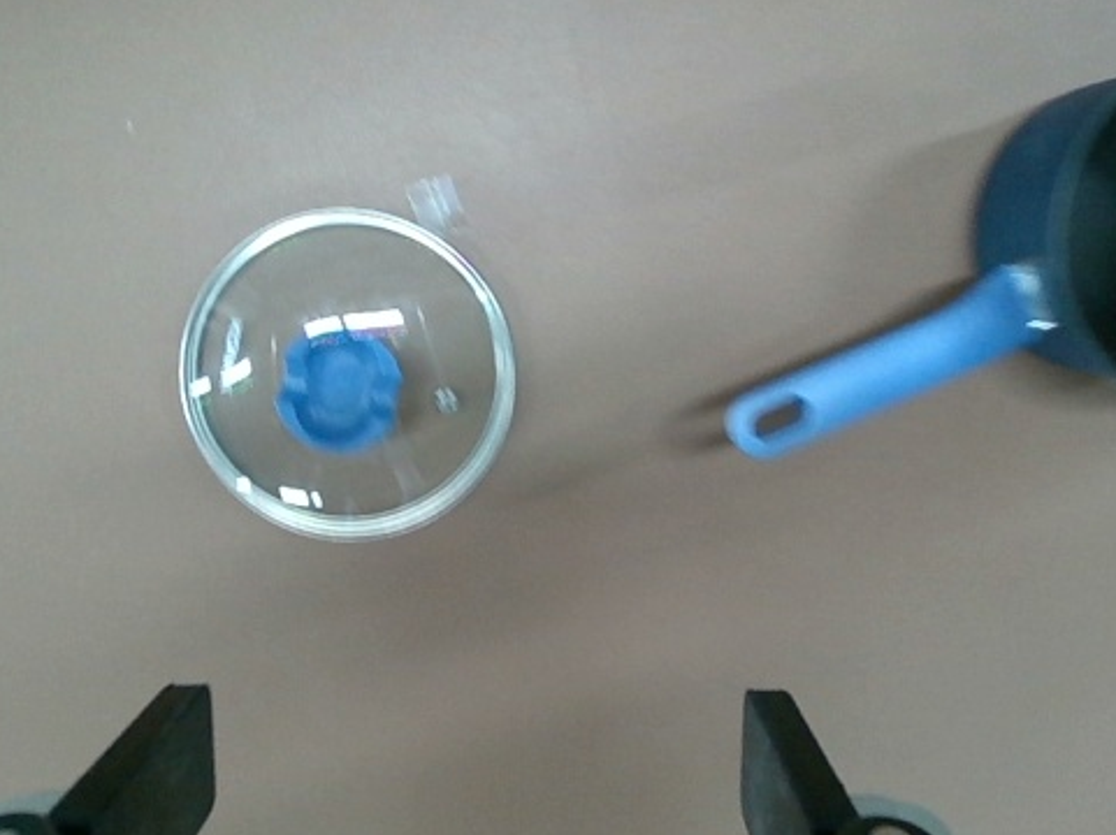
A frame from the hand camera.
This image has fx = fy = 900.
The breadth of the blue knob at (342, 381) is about 5.4 cm.
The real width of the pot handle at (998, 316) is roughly 3.1 cm.
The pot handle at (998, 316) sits 41.4 cm from the camera.
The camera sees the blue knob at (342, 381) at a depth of 42.5 cm.
